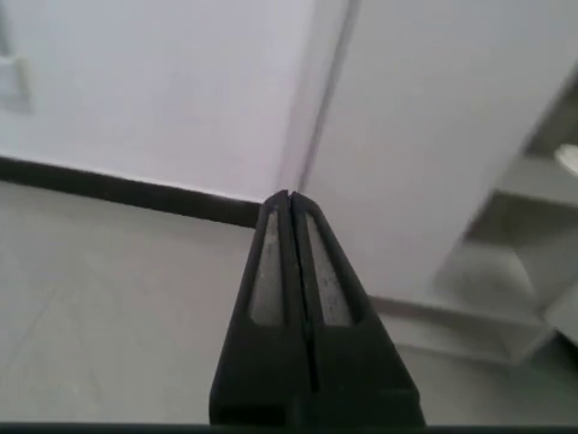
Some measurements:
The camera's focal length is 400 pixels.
**Question:** Depth check: is the surface at <64, 81> in front of the surface at <501, 244> from the camera's point of view?
**Answer:** Yes

**Question:** Report the depth difference of the surface at <200, 162> with respect to the surface at <428, 205>. Use a full sentence.
**Answer:** Seen from the camera, the surface at <200, 162> lies further off than the surface at <428, 205> by about 20.6 centimetres.

**Question:** Please report how much more distance separates the camera from the surface at <210, 205> than from the surface at <184, 375>. Use a full sentence.
**Answer:** The camera's distance to the surface at <210, 205> is greater than its distance to the surface at <184, 375> by 18.0 centimetres.

**Question:** How far does the surface at <501, 244> sit from the surface at <184, 375>? Use a full sentence.
**Answer:** Taking depth into account, the surface at <184, 375> and the surface at <501, 244> are 53.2 centimetres apart.

